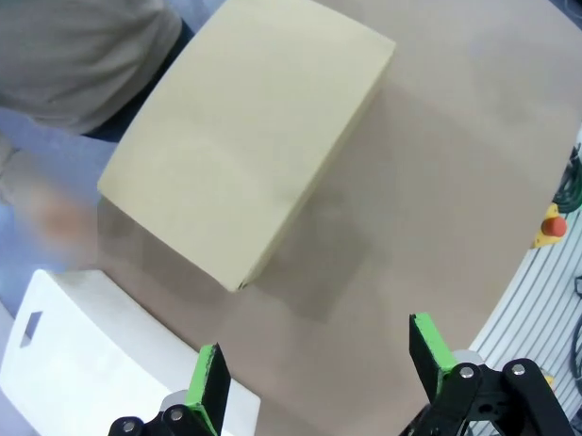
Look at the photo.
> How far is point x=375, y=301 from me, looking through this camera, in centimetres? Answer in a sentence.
Along the camera's viewing axis, point x=375, y=301 is 45.6 cm out.
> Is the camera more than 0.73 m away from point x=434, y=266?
No
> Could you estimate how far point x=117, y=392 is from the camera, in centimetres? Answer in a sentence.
Relative to the camera, point x=117, y=392 sits at a depth of 43.8 cm.
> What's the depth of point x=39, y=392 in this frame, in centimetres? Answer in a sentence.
Relative to the camera, point x=39, y=392 sits at a depth of 38.0 cm.
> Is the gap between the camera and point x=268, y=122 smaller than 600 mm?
Yes
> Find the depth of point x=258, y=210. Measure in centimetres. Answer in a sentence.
Looking through the camera, point x=258, y=210 is about 35.0 cm away.
